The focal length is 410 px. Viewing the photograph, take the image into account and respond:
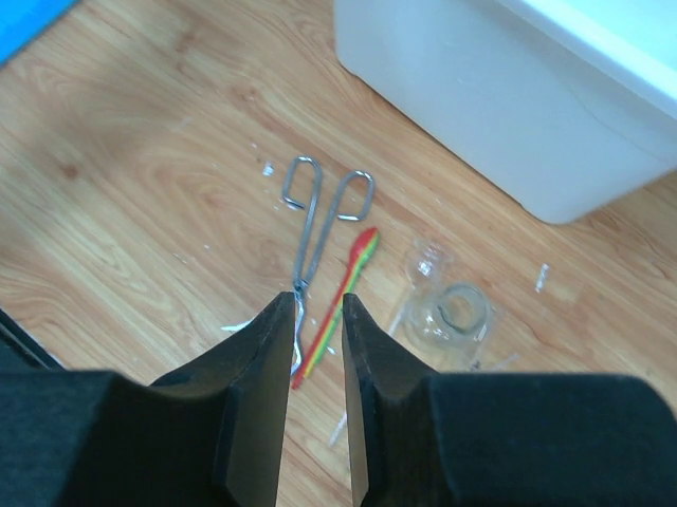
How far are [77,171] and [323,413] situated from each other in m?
0.296

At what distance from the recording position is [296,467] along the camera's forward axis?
0.969 feet

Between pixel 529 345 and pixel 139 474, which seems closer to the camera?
pixel 139 474

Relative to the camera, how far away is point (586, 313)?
33.8 cm

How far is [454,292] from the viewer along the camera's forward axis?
263mm

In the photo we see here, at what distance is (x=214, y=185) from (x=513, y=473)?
1.180 ft

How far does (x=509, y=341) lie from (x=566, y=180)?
13.1 cm

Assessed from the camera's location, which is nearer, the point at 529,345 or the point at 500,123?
the point at 500,123

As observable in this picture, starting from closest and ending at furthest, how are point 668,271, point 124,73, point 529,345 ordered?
point 529,345 → point 668,271 → point 124,73

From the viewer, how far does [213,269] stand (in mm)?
337

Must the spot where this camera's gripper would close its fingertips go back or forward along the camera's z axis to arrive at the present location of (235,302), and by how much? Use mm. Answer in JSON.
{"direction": "forward", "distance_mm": 181}

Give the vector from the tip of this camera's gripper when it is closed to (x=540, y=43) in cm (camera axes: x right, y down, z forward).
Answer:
(11.9, -13.4, 7.5)

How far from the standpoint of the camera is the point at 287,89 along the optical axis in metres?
0.393

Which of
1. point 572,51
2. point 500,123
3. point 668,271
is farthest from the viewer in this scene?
point 668,271

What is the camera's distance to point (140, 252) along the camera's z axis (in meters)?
0.340

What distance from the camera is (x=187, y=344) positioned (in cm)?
31.9

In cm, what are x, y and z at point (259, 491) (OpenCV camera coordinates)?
(-1.7, 5.3, 8.9)

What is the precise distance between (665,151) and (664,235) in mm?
177

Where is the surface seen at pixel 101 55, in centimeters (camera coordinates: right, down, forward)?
(-22.9, -19.1, 39.8)

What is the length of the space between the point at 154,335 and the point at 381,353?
279mm

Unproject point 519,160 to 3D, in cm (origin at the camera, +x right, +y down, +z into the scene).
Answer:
(14.2, -7.0, 31.5)

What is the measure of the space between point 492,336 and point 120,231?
12.57 inches

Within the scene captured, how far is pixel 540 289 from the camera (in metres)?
0.343

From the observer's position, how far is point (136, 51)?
40.1cm

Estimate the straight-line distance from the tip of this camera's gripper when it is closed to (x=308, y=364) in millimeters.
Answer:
179

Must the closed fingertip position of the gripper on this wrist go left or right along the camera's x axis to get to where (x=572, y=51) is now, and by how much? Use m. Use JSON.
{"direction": "right", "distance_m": 0.126}

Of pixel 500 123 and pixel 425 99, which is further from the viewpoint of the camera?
pixel 425 99
